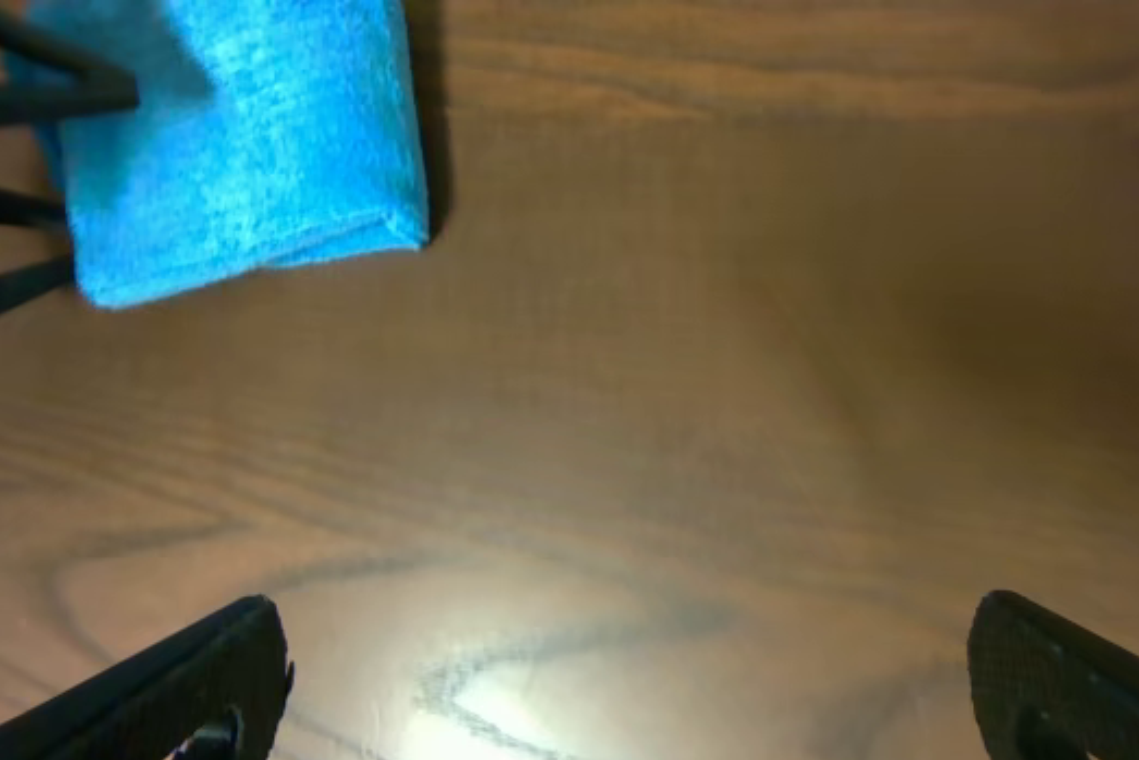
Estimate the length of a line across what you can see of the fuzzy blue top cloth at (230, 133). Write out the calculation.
Actual size ~ 15.0 cm
Edge pixels: (54, 157), (412, 110)
Size in the image = sqrt((412 - 54)**2 + (157 - 110)**2) = 361 px
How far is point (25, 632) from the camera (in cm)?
30.0
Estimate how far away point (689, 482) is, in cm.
24.8
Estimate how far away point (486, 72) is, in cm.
29.4
